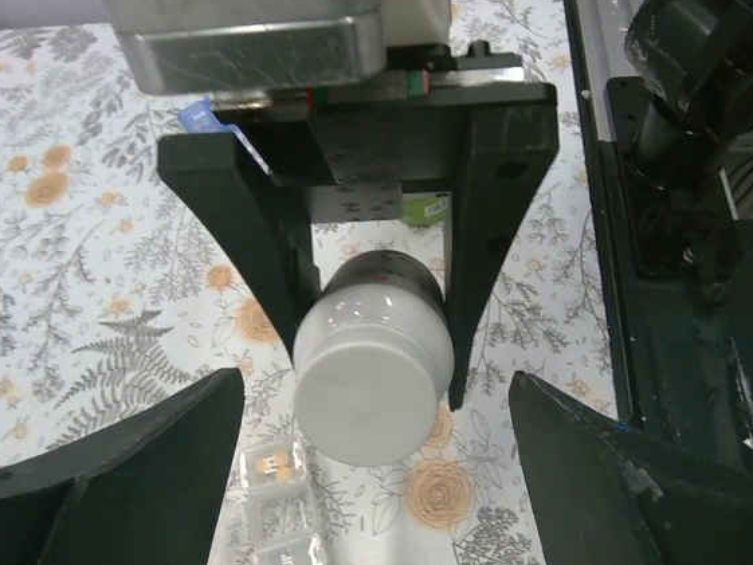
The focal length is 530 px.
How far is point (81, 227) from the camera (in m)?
0.443
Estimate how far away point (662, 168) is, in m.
0.371
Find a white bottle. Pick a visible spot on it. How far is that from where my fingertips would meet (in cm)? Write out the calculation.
Where the fingertips would meet: at (376, 384), depth ≈ 14.9 cm
White bottle: at (372, 345), depth ≈ 13.4 cm
Forward = object depth − fingertip depth = 13.4 − 14.9 = -1.5 cm
Right of the fingertips ≈ -0.1 cm
Down from the fingertips ≈ -1.2 cm
Distance = √(forward² + right² + down²) = √((-1.5)² + (-0.1)² + (-1.2)²) = 1.9 cm
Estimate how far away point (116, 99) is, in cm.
52.0
